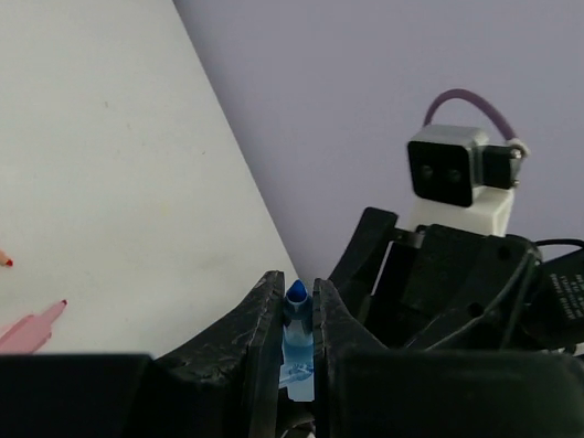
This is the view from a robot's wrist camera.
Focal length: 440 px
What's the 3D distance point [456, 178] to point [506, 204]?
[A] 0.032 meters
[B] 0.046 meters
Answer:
A
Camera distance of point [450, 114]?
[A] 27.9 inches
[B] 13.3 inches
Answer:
A
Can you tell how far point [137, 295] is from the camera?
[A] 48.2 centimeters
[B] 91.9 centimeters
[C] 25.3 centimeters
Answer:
A
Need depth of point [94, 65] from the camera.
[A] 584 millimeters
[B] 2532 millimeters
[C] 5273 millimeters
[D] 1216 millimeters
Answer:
A
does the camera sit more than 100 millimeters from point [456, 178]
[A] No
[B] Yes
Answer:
B
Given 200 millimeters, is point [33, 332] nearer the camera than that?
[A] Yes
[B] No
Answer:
B
